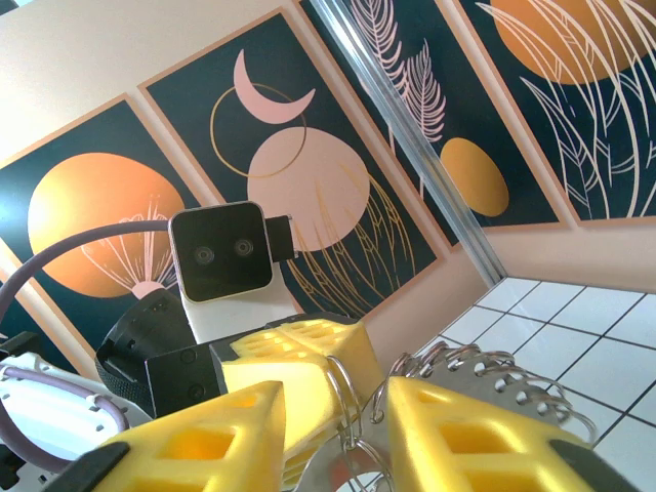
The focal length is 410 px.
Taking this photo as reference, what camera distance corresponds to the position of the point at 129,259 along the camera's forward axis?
74.1 centimetres

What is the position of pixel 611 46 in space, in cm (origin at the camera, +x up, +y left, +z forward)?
(22.8, -31.8, 44.9)

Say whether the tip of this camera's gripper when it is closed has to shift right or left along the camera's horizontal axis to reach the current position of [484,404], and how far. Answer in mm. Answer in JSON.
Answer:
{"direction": "right", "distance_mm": 27}

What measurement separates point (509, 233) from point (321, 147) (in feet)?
1.38

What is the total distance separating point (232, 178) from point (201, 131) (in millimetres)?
105

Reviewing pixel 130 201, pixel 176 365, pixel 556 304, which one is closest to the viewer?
pixel 176 365

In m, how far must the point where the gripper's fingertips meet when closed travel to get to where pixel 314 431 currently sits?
0.02

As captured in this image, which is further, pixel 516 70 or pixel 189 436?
pixel 516 70

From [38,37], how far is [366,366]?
866mm

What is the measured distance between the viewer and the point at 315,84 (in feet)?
2.71

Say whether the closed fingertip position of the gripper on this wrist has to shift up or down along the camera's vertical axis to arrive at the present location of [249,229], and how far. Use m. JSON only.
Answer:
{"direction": "up", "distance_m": 0.044}

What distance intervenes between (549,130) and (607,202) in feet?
0.43

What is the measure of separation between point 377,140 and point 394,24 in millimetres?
223

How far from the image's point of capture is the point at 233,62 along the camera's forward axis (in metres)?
0.78

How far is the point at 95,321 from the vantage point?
0.73m

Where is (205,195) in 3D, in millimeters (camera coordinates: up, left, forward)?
(105, 234, 775)

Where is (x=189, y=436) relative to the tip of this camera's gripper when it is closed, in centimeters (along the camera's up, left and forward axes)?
(0.2, 2.6, -2.2)

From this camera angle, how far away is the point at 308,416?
0.353 ft

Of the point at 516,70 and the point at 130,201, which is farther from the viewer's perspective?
the point at 130,201

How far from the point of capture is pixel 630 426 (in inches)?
16.76

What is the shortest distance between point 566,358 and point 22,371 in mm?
635

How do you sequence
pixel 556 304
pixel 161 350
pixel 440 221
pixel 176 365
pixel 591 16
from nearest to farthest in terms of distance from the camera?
1. pixel 176 365
2. pixel 161 350
3. pixel 591 16
4. pixel 556 304
5. pixel 440 221

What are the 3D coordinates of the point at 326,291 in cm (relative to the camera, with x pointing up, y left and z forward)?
(-8.5, 0.3, 83.7)

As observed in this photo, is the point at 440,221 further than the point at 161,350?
Yes

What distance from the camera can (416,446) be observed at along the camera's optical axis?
65mm

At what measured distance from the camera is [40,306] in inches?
27.74

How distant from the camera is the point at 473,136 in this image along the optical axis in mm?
728
